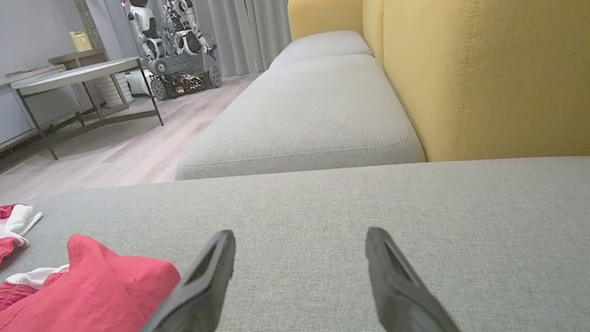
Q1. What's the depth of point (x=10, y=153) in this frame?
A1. 2.52 m.

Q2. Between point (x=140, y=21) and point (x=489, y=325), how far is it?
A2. Around 4.07 m.

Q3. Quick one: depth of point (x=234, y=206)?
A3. Maybe 0.44 m.

